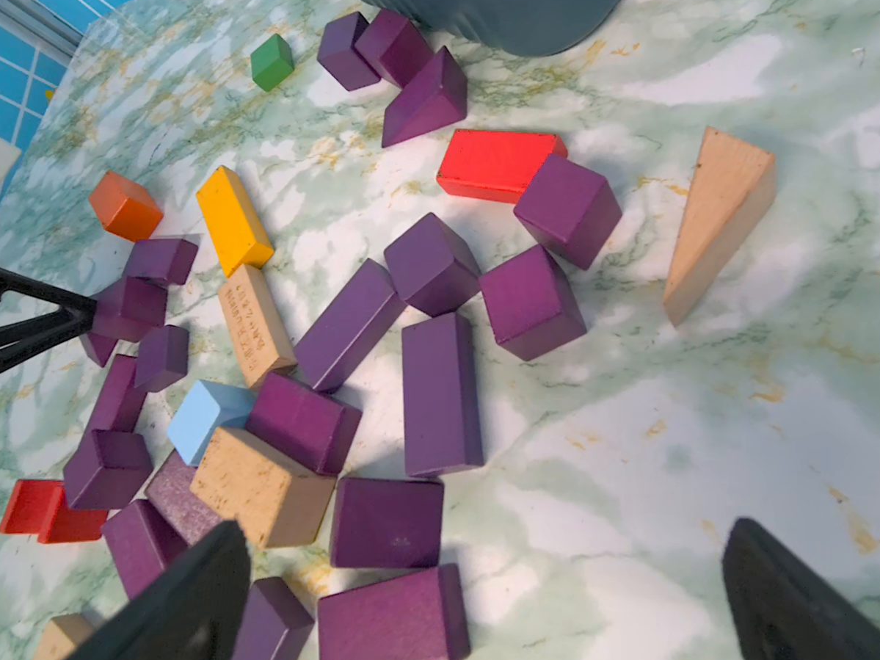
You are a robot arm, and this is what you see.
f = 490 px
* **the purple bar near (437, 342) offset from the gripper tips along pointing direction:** 11 cm
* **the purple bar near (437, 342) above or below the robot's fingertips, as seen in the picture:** above
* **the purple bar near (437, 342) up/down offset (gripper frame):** down by 3 cm
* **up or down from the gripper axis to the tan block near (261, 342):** down
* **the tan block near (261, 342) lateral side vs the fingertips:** left
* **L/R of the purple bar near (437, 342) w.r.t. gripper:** left
